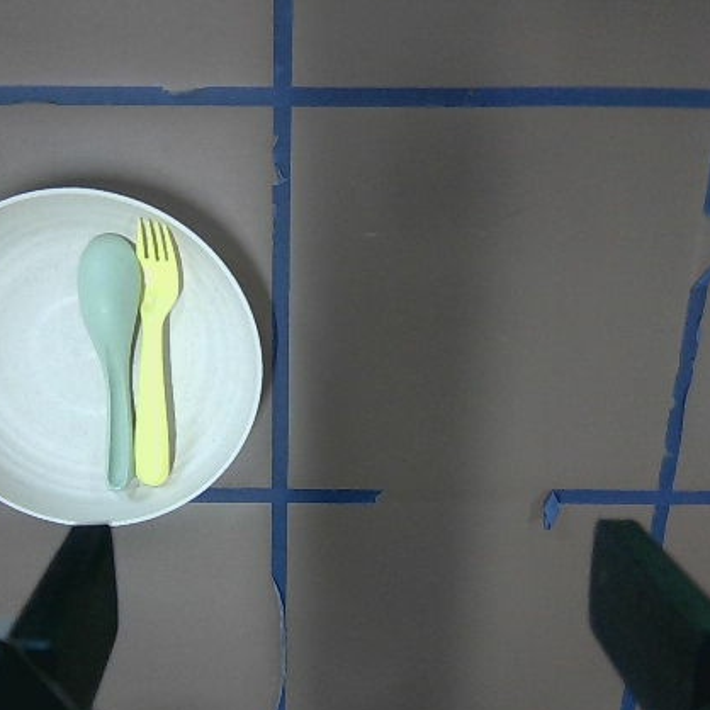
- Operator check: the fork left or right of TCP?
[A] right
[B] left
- B
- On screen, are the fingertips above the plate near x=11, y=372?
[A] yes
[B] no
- B
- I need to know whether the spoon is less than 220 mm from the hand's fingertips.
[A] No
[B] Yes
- A
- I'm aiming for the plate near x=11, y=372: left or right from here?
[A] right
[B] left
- B
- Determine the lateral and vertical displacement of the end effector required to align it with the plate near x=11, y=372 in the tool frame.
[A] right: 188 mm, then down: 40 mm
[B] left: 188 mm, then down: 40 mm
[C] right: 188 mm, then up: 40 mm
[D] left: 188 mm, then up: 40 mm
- B
